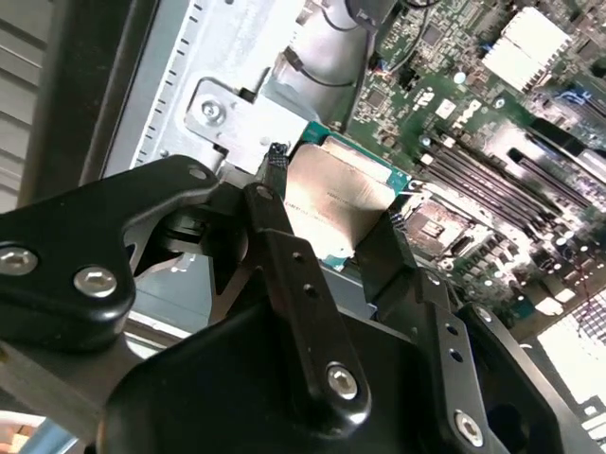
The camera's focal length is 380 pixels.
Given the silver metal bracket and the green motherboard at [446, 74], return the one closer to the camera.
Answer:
the silver metal bracket
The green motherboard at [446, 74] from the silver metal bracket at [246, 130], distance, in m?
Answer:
0.166 m
